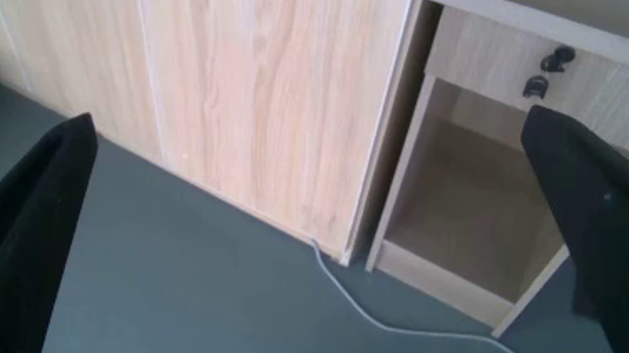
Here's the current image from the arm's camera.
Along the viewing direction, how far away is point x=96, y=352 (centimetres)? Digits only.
96.2
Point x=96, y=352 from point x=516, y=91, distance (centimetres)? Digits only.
80.4
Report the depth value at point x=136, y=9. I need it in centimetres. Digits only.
83.4
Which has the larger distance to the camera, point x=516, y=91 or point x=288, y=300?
point x=288, y=300
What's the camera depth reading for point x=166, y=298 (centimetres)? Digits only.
103.1
